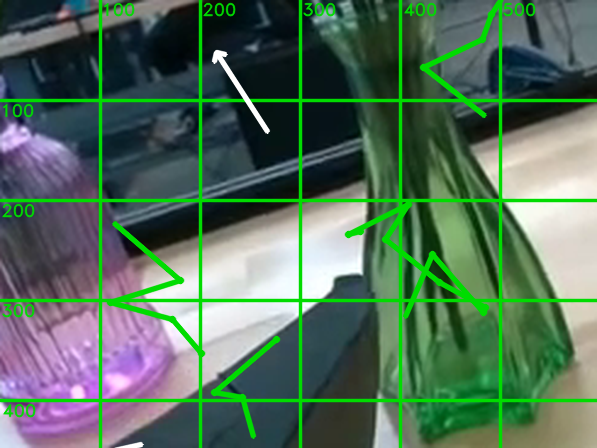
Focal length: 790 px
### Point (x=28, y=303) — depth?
30 cm

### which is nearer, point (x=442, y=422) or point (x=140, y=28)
Point (x=442, y=422)

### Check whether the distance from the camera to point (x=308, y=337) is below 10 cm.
Yes

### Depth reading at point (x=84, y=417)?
31 cm

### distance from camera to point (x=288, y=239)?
42 cm

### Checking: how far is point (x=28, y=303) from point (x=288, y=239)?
15 cm

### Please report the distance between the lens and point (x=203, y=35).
302 cm

